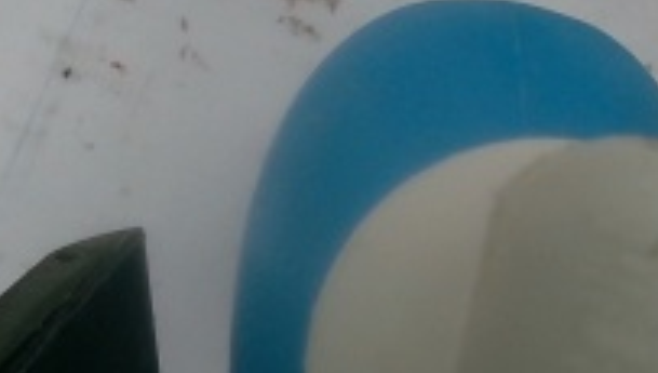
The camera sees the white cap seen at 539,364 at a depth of 1.5 in.
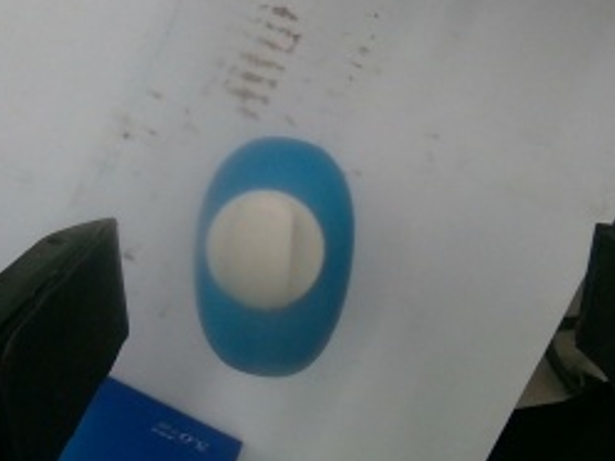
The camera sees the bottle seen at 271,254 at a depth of 5.5 in.
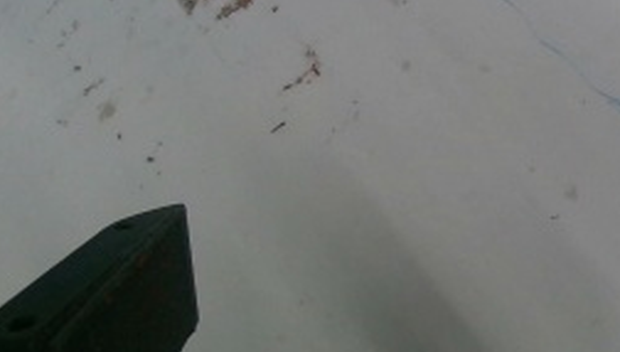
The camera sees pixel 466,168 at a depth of 5.7 in.
